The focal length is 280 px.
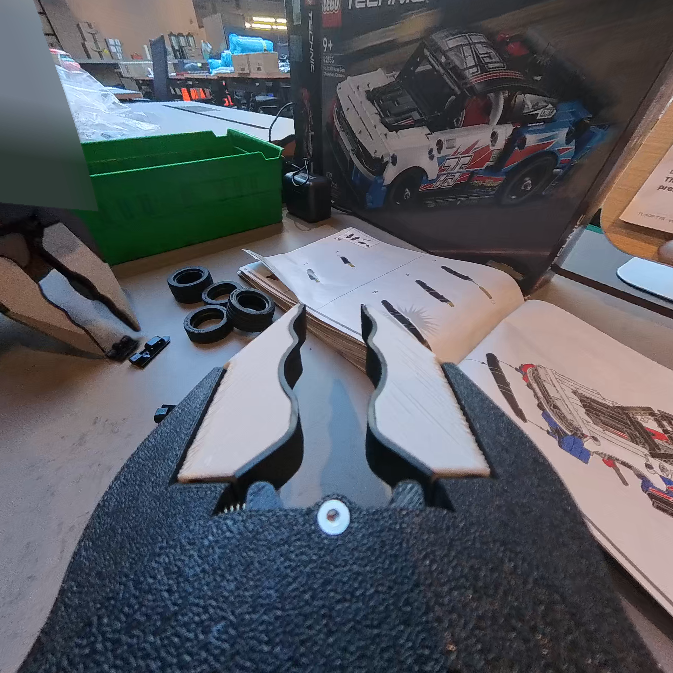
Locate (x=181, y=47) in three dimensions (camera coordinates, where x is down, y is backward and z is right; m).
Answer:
(-4.731, -4.616, -2.542)

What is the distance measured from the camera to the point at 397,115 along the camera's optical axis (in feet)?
1.12

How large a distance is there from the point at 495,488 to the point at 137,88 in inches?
285.76

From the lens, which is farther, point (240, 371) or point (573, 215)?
point (573, 215)

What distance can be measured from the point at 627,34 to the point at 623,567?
318mm

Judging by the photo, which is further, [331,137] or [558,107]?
[331,137]

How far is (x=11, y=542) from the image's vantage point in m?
0.15

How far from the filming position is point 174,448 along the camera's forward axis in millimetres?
68

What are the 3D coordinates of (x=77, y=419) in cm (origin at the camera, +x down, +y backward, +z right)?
(6.1, -20.8, -19.0)

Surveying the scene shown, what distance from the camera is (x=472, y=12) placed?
245 mm

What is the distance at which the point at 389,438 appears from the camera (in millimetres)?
71

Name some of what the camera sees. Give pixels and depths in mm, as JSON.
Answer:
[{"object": "open manual", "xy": [382, 280], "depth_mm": 302}]

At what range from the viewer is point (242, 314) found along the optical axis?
25.2cm

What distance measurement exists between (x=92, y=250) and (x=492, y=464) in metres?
0.32

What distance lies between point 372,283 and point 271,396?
0.23 meters

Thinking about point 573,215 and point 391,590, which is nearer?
point 391,590

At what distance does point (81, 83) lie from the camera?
564 millimetres

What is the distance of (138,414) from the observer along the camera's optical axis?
0.21 m
